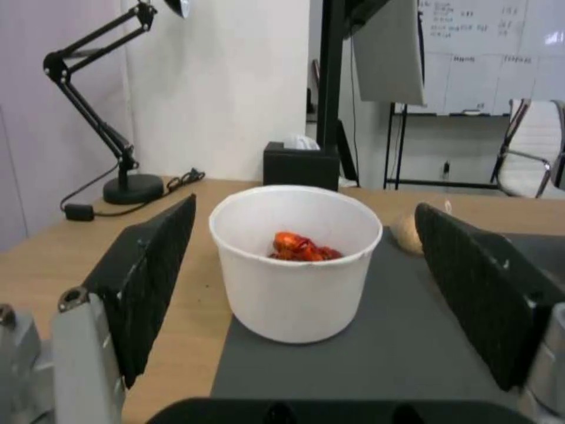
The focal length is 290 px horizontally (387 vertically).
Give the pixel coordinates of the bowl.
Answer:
(296, 262)

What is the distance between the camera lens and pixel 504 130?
9.343 ft

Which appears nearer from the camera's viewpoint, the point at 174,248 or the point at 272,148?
the point at 174,248

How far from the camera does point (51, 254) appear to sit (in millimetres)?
492

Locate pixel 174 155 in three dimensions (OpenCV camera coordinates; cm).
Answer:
(-33.4, -13.7, 89.1)

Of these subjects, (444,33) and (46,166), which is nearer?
(46,166)

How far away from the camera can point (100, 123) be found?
69.5 cm

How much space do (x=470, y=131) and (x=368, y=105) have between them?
1.05m

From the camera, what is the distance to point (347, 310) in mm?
342

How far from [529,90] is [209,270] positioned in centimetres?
336.2

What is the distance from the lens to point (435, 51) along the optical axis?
2575mm

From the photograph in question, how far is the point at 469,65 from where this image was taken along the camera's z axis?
8.495 feet

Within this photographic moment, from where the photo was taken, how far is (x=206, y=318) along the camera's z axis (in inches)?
14.87

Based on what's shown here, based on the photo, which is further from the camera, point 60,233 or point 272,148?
point 272,148

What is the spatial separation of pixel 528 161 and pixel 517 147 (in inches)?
6.74

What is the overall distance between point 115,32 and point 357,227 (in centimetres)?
79.5

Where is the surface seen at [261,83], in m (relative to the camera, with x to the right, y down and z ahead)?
(-0.059, -0.282, 0.823)

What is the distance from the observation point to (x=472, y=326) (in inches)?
3.55
